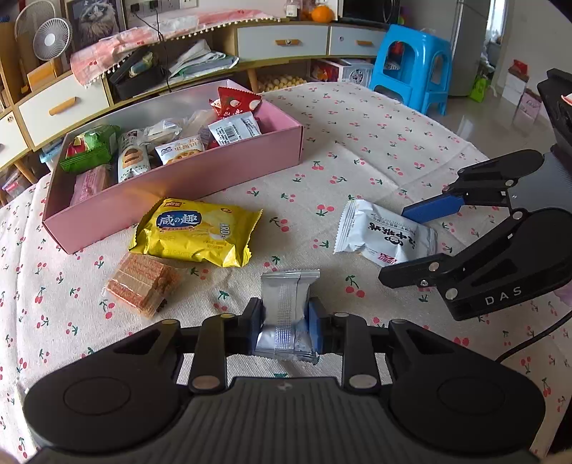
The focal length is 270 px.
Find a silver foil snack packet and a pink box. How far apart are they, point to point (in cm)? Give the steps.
Silver foil snack packet: pixel (288, 306), depth ≈ 13.6 cm
Pink box: pixel (178, 189), depth ≈ 20.7 cm
Gap across the image ≈ 11.9 cm
Depth gap = 20.7 - 13.6 = 7.1 cm
Distance = √(gap across the image² + depth gap²) = √(11.9² + 7.1²) = 13.9 cm
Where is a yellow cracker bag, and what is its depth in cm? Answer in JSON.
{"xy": [196, 232], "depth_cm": 17.0}
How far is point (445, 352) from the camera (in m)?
0.069
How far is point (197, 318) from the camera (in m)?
0.154
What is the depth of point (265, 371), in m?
0.135
